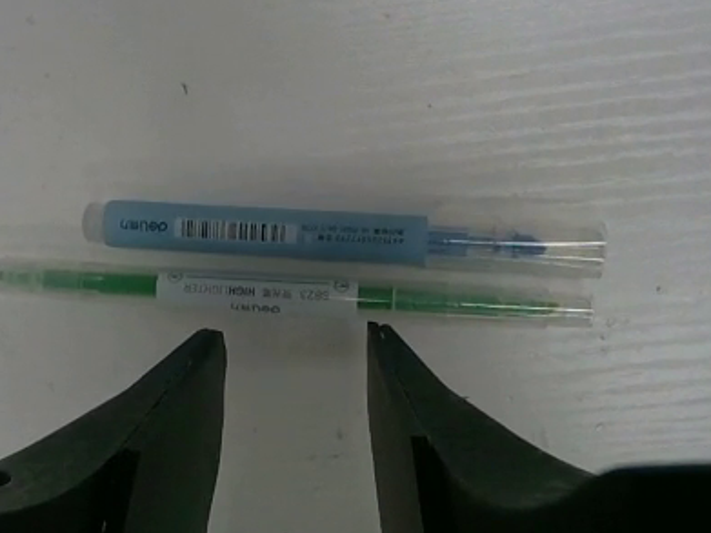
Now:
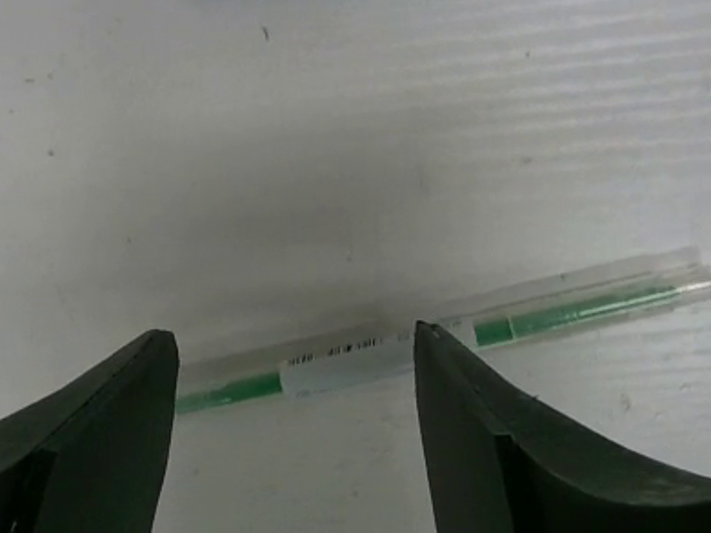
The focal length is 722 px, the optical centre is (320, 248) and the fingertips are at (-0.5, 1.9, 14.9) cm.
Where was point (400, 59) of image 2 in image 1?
[311, 111]
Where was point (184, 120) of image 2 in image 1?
[111, 168]
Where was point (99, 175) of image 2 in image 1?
[32, 220]
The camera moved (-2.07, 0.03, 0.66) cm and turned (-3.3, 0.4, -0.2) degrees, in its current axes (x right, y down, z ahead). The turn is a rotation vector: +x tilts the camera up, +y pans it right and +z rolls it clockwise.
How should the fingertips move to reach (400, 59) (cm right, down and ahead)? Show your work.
In image 1: (311, 111)
Lens distortion: small
With the camera's turn undone = (311, 111) rotated by (3.3, -0.4, 0.2) degrees = (306, 67)
Disparity in x = 306 − 400 = -94 px
Pixels from centre = 306 − 320 = -14 px
Depth = (focal length × move right − pixels from centre × move ahead) ÷ disparity = (722 × (-2.07) − (-14) × 0.66) ÷ (-94) = (-1494.54 − (-9.24)) ÷ (-94) = -1485.3 ÷ (-94) = 15.8 cm
Right of the camera = (x − centre x) × depth ÷ focal length = (400 − 320) × 15.8 ÷ 722 = 1.8 cm
Down from the camera = (y − centre y) × depth ÷ focal length = (59 − 248) × 15.8 ÷ 722 = -4.1 cm
From the fingertips = (right, down, depth) − fingertips = (1.8, -4.1, 15.8) − (-0.5, 1.9, 14.9) = (2.3, -6.0, 0.9) cm
Between the fingers? no
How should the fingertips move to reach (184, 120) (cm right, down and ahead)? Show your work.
In image 1: (111, 168)
Lens distortion: small
With the camera's turn undone = (111, 168) rotated by (3.3, -0.4, 0.2) degrees = (104, 125)
Disparity in x = 104 − 184 = -80 px
Pixels from centre = 104 − 320 = -216 px
Depth = (focal length × move right − pixels from centre × move ahead) ÷ disparity = (722 × (-2.07) − (-216) × 0.66) ÷ (-80) = (-1494.54 − (-142.56)) ÷ (-80) = -1351.98 ÷ (-80) = 16.9 cm
Right of the camera = (x − centre x) × depth ÷ focal length = (184 − 320) × 16.9 ÷ 722 = -3.2 cm
Down from the camera = (y − centre y) × depth ÷ focal length = (120 − 248) × 16.9 ÷ 722 = -3.0 cm
From the fingertips = (right, down, depth) − fingertips = (-3.2, -3.0, 16.9) − (-0.5, 1.9, 14.9) = (-2.7, -4.9, 2.0) cm
Between the fingers? no
